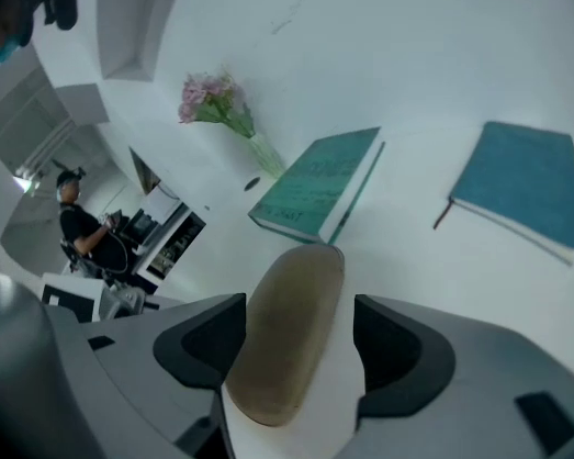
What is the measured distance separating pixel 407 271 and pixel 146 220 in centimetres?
178.4

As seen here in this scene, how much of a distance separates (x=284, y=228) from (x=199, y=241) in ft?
1.130

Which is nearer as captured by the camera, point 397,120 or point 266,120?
point 397,120

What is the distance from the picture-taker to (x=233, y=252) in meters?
0.323

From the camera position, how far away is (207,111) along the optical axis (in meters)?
0.252

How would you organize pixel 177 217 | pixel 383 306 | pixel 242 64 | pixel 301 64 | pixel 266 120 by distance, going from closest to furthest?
pixel 383 306, pixel 301 64, pixel 242 64, pixel 266 120, pixel 177 217

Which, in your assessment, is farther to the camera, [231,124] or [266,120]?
[266,120]

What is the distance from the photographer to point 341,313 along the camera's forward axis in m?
0.150

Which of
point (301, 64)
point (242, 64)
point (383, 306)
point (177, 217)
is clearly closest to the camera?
point (383, 306)

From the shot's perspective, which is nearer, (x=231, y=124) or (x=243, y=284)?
(x=243, y=284)

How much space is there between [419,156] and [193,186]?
0.759m

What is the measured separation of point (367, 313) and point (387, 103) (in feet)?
1.088

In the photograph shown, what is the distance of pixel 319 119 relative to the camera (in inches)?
12.11

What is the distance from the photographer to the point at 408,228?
0.154m

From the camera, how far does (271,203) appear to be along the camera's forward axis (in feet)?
0.914

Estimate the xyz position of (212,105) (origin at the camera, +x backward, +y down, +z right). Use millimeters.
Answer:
(-251, -228, -147)

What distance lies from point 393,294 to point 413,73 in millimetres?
327

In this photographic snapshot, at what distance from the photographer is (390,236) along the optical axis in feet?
0.536

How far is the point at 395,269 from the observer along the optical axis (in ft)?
0.464

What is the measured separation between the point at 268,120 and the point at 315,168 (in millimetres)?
226

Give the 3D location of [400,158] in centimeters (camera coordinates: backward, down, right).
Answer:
(-21.4, -11.0, 17.9)

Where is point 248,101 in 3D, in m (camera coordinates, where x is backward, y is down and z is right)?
(-0.349, -0.323, -0.105)

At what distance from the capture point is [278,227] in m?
0.250
